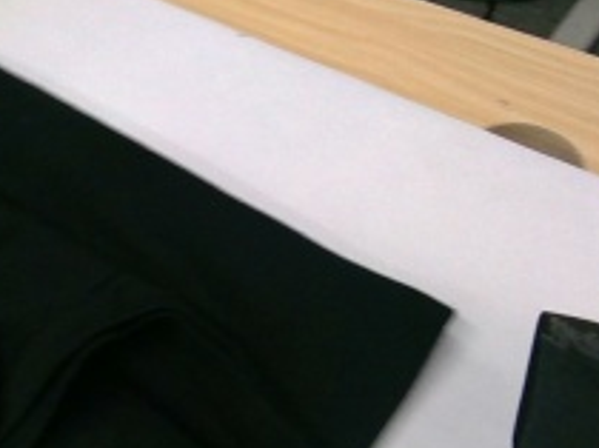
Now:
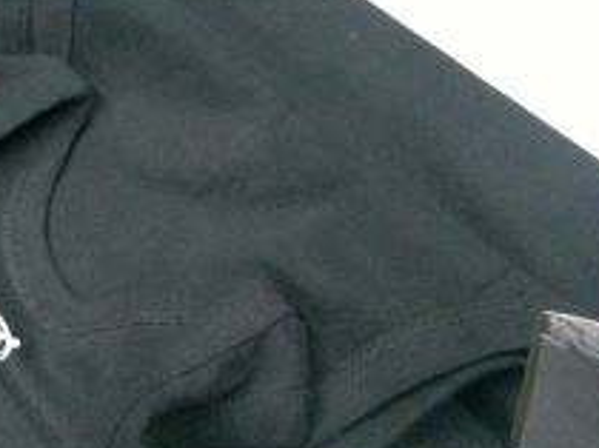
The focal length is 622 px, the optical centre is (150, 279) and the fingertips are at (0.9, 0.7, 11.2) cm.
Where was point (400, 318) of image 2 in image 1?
[44, 324]
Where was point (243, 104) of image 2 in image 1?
out of view
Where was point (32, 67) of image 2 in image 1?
out of view
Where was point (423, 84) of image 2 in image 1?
[75, 145]
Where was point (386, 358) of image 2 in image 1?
[36, 356]
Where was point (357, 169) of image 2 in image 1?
[18, 223]
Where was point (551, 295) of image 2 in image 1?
[147, 284]
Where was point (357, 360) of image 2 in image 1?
[21, 364]
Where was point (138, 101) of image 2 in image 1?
out of view
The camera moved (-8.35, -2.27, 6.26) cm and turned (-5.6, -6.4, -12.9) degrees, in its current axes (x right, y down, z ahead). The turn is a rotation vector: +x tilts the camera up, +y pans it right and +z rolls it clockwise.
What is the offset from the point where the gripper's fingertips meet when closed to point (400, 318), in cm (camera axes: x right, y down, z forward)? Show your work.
Match in image 1: (44, 324)
Lens distortion: small
Corrected for the turn = (44, 324) rotated by (5.6, 6.4, 12.9) degrees = (114, 247)
Shift in x = 114 - 400 = -286 px
Pixels from centre = 114 - 150 = -36 px
Depth = (focal length * move right - pixels from centre * move ahead) / shift = (622 * (-8.35) - (-36) * 6.26) / (-286) = (-5193.7 - (-225.36)) / (-286) = -4968.34 / (-286) = 17.4 cm
Right of the camera = (x - centre x) * depth / focal length = (400 - 150) * 17.4 / 622 = 7.0 cm
Down from the camera = (y - centre y) * depth / focal length = (318 - 279) * 17.4 / 622 = 1.1 cm
From the fingertips = (right, down, depth) - fingertips = (7.0, 1.1, 17.4) - (0.9, 0.7, 11.2) = (6.1, 0.4, 6.2) cm
Would the fingertips close on that exact spot? no
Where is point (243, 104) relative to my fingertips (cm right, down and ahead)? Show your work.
Match in image 1: out of view, so can't triangulate
Depth by eye ≈ 21.0 cm
Right of the camera = (x - centre x) * depth / focal length = (243 - 150) * 21.0 / 622 = 3.1 cm
Down from the camera = (y - centre y) * depth / focal length = (104 - 279) * 21.0 / 622 = -5.9 cm
From the fingertips = (right, down, depth) - fingertips = (3.1, -5.9, 21.0) - (0.9, 0.7, 11.2) = (2.2, -6.6, 9.8) cm
Would the fingertips close on that exact spot? no
